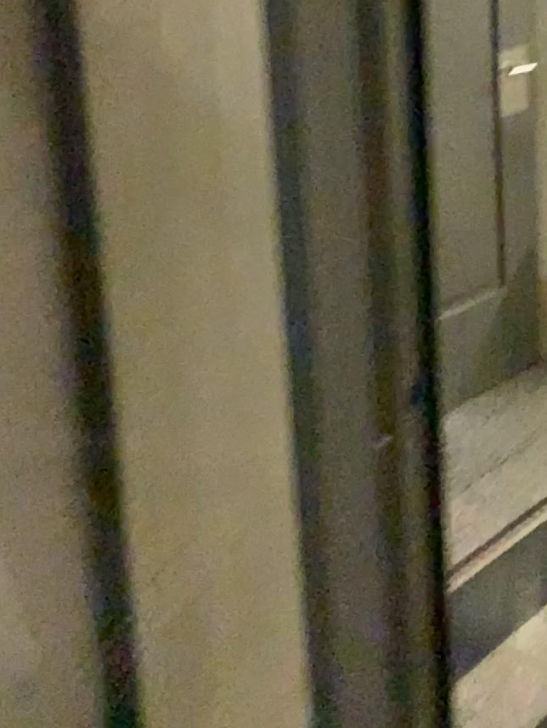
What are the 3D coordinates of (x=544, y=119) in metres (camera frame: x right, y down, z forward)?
(0.85, -0.76, 4.13)

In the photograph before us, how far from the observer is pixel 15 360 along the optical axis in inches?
63.9

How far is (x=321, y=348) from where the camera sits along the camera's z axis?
1.20 metres

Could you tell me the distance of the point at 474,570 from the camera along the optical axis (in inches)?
127

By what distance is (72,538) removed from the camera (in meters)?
1.79

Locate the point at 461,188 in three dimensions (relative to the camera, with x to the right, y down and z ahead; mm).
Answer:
(566, -525, 4029)

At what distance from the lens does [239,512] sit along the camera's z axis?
2.02 m

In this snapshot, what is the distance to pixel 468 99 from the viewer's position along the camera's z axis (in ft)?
13.0

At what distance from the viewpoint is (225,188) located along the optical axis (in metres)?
1.79

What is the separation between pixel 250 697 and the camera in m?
2.13

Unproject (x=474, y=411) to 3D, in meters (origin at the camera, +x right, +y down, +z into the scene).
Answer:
(0.62, 0.15, 4.19)

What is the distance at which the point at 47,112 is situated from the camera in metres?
1.56
